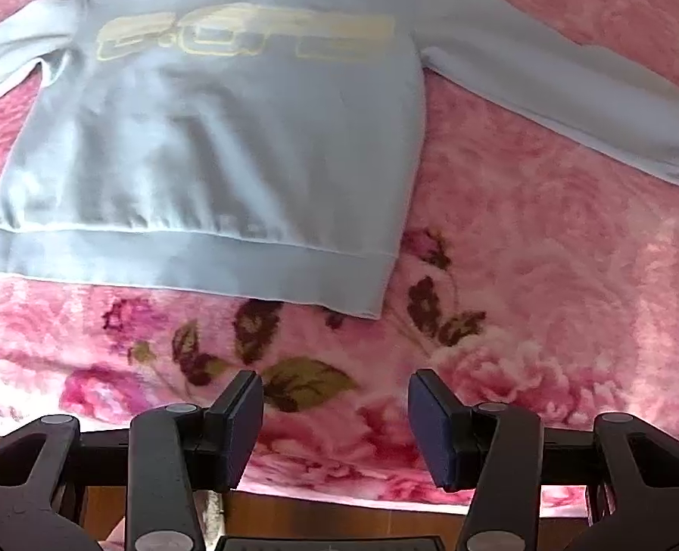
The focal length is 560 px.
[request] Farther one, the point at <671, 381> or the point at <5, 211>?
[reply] The point at <5, 211>
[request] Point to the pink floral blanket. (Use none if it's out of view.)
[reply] <559, 253>
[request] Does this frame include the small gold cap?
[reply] No
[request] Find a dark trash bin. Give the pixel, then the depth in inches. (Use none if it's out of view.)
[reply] none
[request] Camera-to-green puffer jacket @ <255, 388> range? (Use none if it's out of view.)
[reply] none
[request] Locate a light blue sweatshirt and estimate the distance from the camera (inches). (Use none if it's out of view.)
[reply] <225, 147>, 21.6 inches
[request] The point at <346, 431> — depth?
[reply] 17.6 inches
